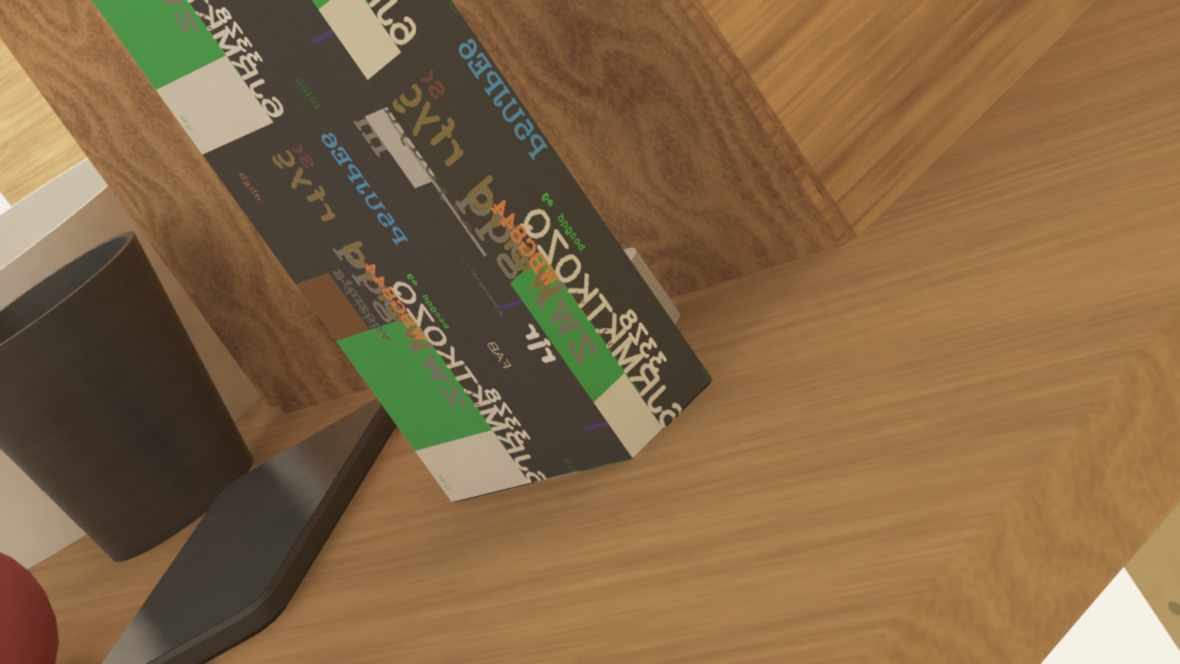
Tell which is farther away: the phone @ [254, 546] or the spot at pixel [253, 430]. spot at pixel [253, 430]
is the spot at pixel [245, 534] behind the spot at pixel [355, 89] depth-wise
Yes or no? Yes.
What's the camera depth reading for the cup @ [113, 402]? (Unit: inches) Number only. 43.3
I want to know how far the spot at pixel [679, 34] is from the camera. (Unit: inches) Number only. 36.0
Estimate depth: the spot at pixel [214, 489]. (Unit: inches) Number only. 44.0
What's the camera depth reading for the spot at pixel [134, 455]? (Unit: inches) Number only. 43.5
